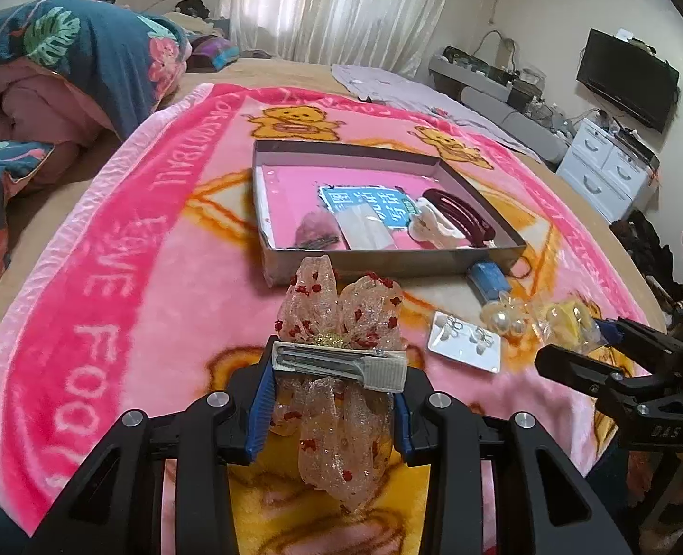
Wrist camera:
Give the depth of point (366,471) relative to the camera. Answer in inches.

3.3 inches

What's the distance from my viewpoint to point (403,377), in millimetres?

87 millimetres

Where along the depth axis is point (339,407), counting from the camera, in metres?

0.088 metres

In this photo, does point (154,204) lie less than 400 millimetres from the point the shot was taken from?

Yes

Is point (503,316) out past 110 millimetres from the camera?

Yes

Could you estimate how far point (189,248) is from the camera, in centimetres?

24.3 centimetres

